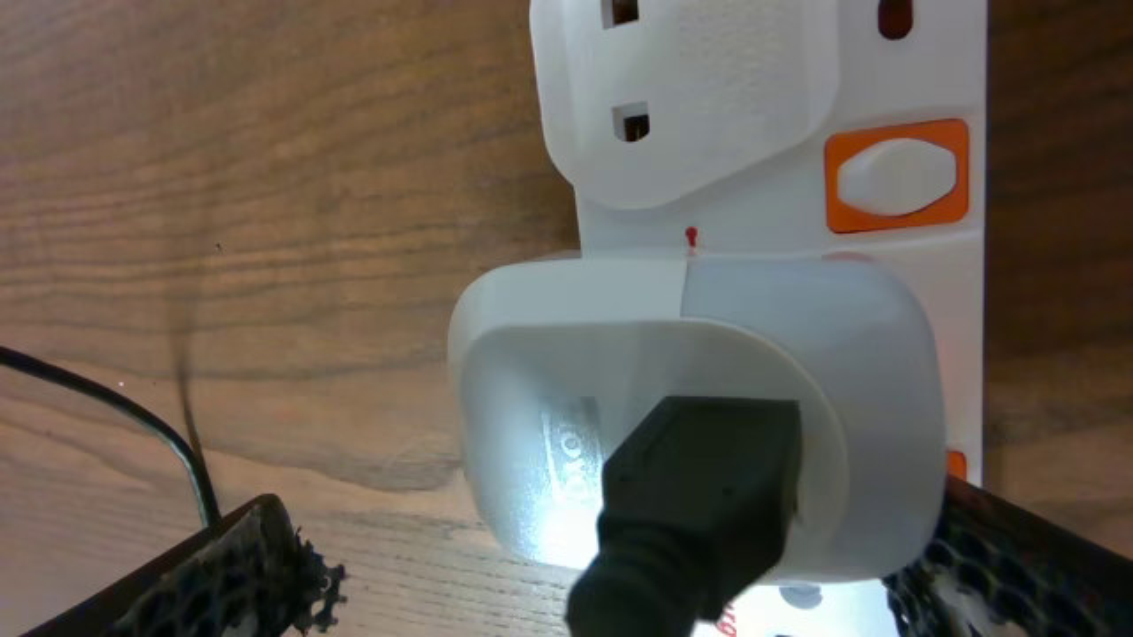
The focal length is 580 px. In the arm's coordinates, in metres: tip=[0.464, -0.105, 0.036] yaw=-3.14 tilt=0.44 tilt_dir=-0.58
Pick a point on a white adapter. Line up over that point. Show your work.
White adapter: pixel (689, 390)
Where the gripper would land: (560, 526)
Offset right in the picture: about 0.022 m
Offset up in the picture: about 0.029 m
Picture right, in the arm's axes = (cos(yaw), sin(yaw)) = (cos(-3.14), sin(-3.14)) = (-1.000, -0.002)
Picture up, in the arm's axes = (-sin(yaw), cos(yaw)) = (0.002, -1.000)
Move = offset right * picture right + offset up * picture up = 0.022 * (-1.000, -0.002) + 0.029 * (0.002, -1.000) = (-0.022, -0.029) m
Goal = tip + move = (0.464, -0.105) + (-0.022, -0.029) = (0.442, -0.134) m
Distance to move = sqrt((-0.022)^2 + (-0.029)^2) = 0.036 m
Lined up to begin with (within 0.02 m)? 0.036 >= 0.02, so no
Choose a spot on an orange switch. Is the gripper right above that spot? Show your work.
Orange switch: pixel (898, 177)
Where the gripper would land: (560, 526)
Offset right in the picture: about 0.047 m
Offset up in the picture: about 0.057 m
Picture right, in the arm's axes = (cos(yaw), sin(yaw)) = (cos(-3.14), sin(-3.14)) = (-1.000, -0.002)
Picture up, in the arm's axes = (-sin(yaw), cos(yaw)) = (0.002, -1.000)
Move = offset right * picture right + offset up * picture up = 0.047 * (-1.000, -0.002) + 0.057 * (0.002, -1.000) = (-0.047, -0.057) m
Goal = tip + move = (0.464, -0.105) + (-0.047, -0.057) = (0.417, -0.162) m
Distance to move = sqrt((-0.047)^2 + (-0.057)^2) = 0.074 m
Lined up (within 0.02 m)? 0.074 >= 0.02, so no
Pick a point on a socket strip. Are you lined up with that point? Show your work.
Socket strip: pixel (921, 71)
Where the gripper would land: (560, 526)
Offset right in the picture: about 0.048 m
Offset up in the picture: about 0.072 m
Picture right, in the arm's axes = (cos(yaw), sin(yaw)) = (cos(-3.14), sin(-3.14)) = (-1.000, -0.002)
Picture up, in the arm's axes = (-sin(yaw), cos(yaw)) = (0.002, -1.000)
Move = offset right * picture right + offset up * picture up = 0.048 * (-1.000, -0.002) + 0.072 * (0.002, -1.000) = (-0.048, -0.072) m
Goal = tip + move = (0.464, -0.105) + (-0.048, -0.072) = (0.416, -0.177) m
Distance to move = sqrt((-0.048)^2 + (-0.072)^2) = 0.087 m
Lined up (within 0.02 m)? 0.087 >= 0.02, so no
